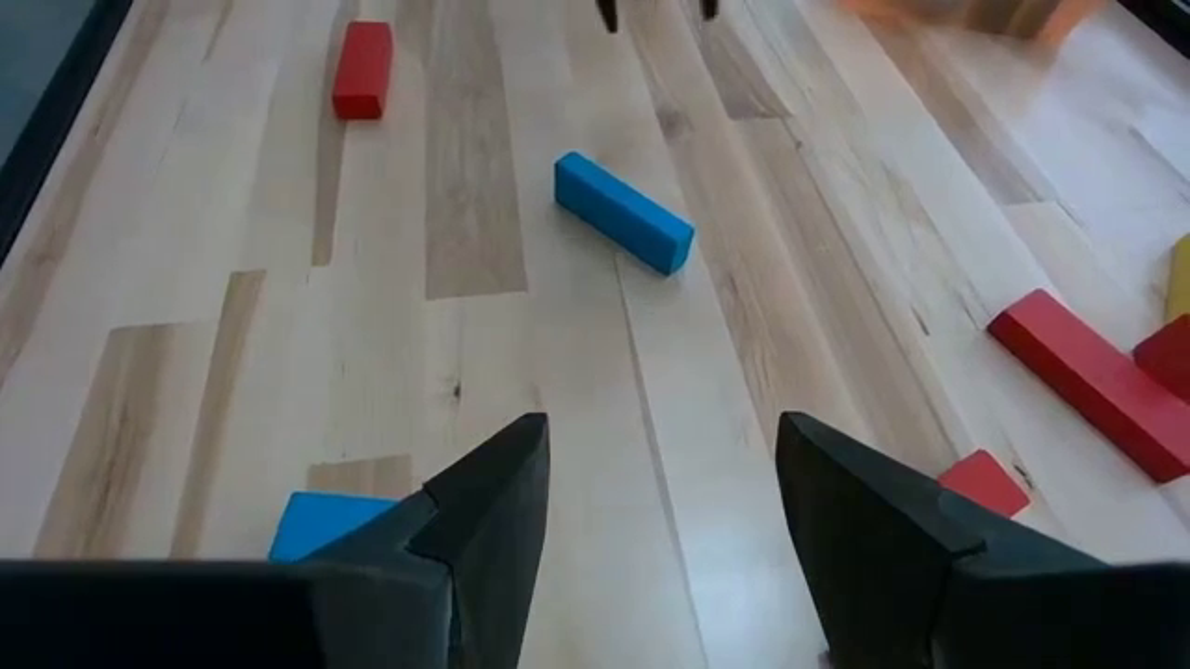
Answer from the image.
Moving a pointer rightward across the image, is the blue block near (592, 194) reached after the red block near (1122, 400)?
no
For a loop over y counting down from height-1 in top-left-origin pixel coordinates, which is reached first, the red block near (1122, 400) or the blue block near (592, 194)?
the red block
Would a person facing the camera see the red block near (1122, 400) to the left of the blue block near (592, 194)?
yes
